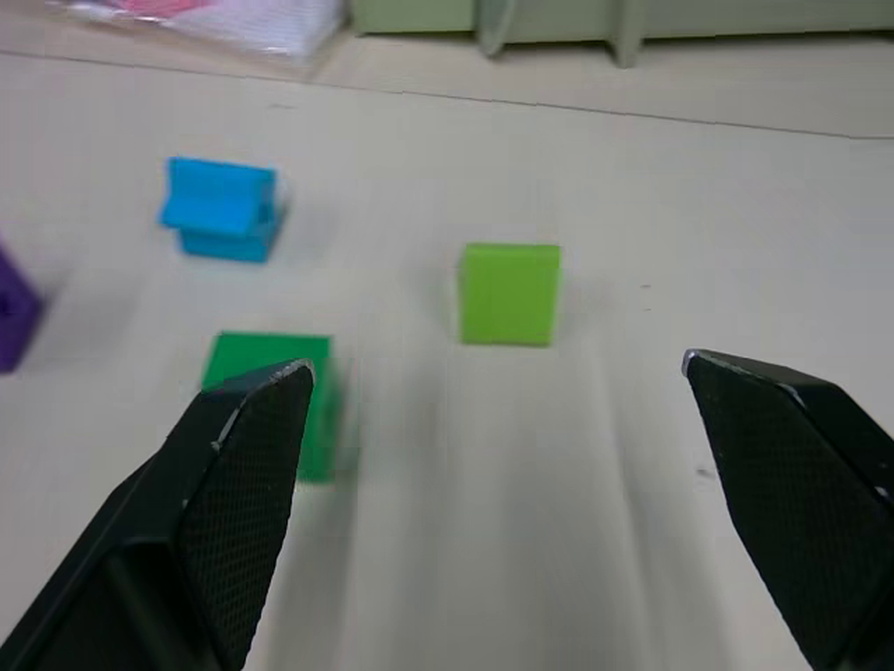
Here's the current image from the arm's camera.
Ignore everything else; how wide is the lime block at (510,292)?
about 1.3 inches
Could you estimate how far the lime block at (510,292) is from the camera?
about 6.9 inches
